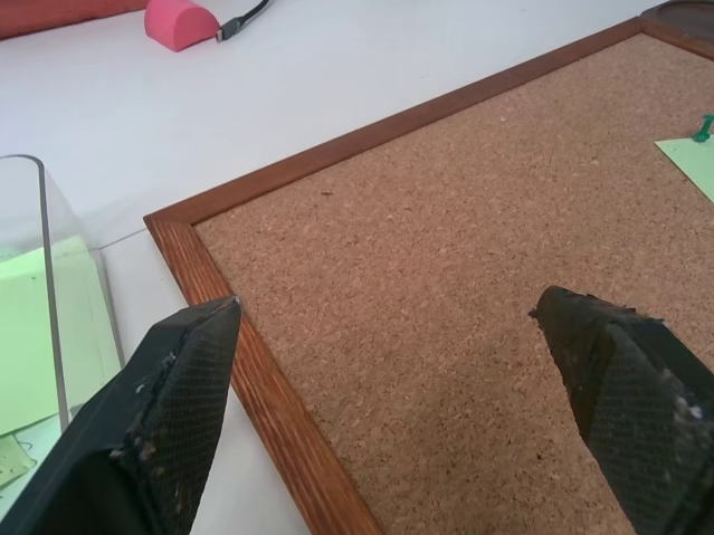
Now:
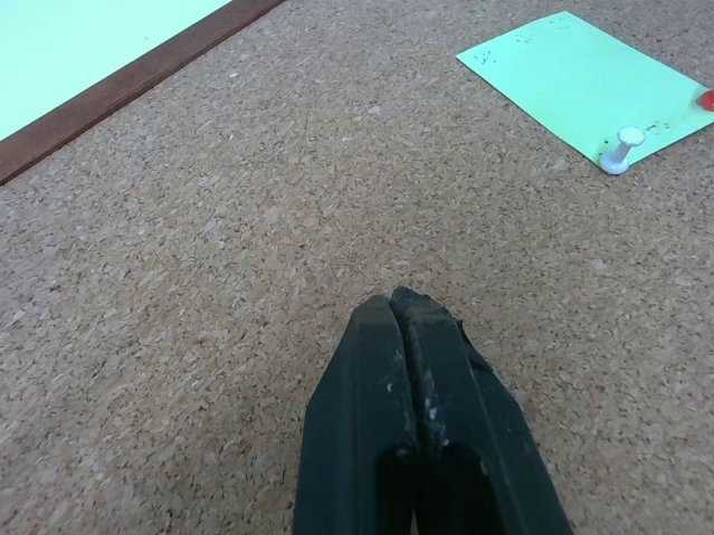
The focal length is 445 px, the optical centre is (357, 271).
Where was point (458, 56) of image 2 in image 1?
[656, 142]
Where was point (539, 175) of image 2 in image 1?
[699, 225]
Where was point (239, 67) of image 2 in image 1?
[506, 115]
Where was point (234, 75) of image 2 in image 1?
[503, 119]
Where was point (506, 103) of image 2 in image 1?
[685, 179]
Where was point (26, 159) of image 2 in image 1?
[382, 138]
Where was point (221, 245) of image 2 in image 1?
[499, 212]
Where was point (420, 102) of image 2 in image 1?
[625, 164]
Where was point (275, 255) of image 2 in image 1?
[531, 224]
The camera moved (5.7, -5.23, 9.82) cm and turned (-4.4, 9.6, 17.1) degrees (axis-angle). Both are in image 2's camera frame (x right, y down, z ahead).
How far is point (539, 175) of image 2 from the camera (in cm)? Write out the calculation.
Same point in image 1: (699, 225)
Lens distortion: small
Without the rotation = (699, 225) rotated by (4.4, -9.6, -17.1) degrees = (569, 116)
Shift in y = 116 - 175 = -59 px
Pixels from centre = 116 - 271 = -155 px
Depth = (focal length * move down - pixels from centre * move ahead) / shift = (445 * (-5.23) - (-155) * 9.82) / (-59) = (-2327.35 - (-1522.1)) / (-59) = -805.25 / (-59) = 13.6 cm
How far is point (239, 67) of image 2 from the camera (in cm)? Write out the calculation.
Same point in image 1: (506, 115)
Lens distortion: small
Without the rotation = (506, 115) rotated by (4.4, -9.6, -17.1) degrees = (375, 55)
Shift in x = 375 - 239 = 136 px
Pixels from centre = 375 - 357 = 18 px
Depth = (focal length * move right - pixels from centre * move ahead) / shift = (445 * 5.7 - 18 * 9.82) / 136 = (2536.5 - 176.76) / 136 = 2359.74 / 136 = 17.4 cm
